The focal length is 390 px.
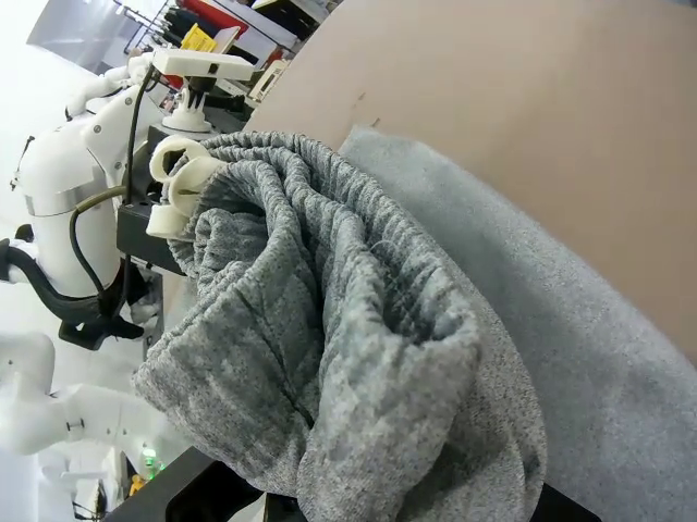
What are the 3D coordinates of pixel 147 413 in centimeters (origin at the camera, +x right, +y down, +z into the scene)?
(-37.5, 26.8, 63.4)

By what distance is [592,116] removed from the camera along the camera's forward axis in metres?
0.17

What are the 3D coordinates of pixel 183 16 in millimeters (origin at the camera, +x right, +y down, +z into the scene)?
(-1568, -2394, 2956)

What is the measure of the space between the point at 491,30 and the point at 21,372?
801 millimetres

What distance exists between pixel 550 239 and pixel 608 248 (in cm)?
3.1

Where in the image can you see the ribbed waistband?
(328,314)

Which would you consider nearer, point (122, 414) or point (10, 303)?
point (122, 414)

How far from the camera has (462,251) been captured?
0.21 metres

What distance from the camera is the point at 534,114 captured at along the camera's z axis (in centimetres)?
20.6

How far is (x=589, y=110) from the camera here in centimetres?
17.8

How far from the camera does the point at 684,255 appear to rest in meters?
0.12

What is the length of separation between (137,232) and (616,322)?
0.25 m

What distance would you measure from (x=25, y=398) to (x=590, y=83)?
801mm

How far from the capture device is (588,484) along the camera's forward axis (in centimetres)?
11.9

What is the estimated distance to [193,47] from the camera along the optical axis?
6.504 feet

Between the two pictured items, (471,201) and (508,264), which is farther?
(471,201)

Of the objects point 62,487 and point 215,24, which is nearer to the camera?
point 62,487

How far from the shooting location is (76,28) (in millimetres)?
3317
